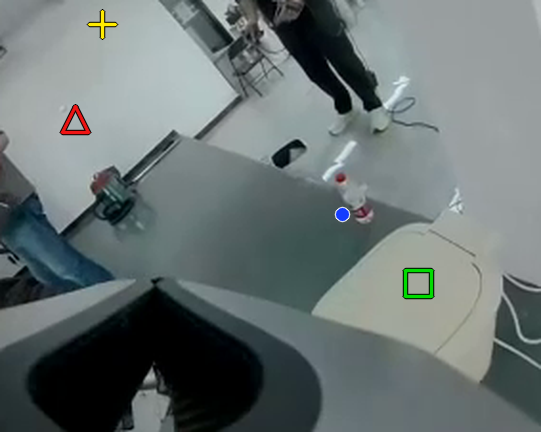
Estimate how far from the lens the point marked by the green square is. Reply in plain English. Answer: 0.46 m or so.
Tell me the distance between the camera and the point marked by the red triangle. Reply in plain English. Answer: 2.87 m, roughly.
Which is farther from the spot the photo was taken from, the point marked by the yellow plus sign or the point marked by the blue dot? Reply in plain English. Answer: The point marked by the yellow plus sign, I'd say.
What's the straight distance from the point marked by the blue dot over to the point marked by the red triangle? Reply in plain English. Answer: It comes to 3.33 m.
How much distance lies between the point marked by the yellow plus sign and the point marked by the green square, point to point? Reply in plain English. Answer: That's roughly 3.99 m.
